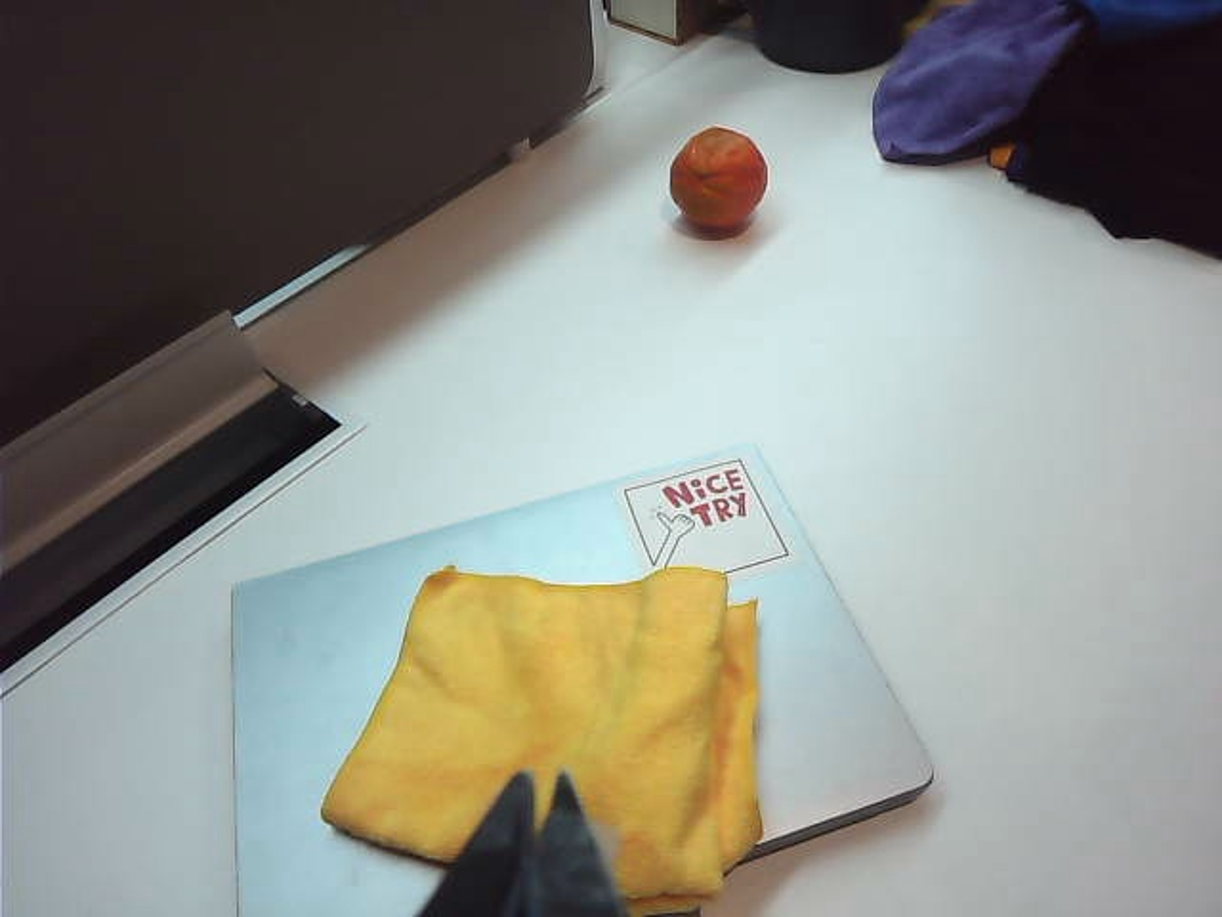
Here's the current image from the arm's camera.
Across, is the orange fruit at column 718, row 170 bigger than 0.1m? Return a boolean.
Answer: false
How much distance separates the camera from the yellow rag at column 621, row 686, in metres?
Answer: approx. 0.404m
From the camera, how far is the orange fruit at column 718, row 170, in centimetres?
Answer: approx. 67.5cm
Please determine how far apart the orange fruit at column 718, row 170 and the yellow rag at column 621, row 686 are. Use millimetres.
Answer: approx. 434mm
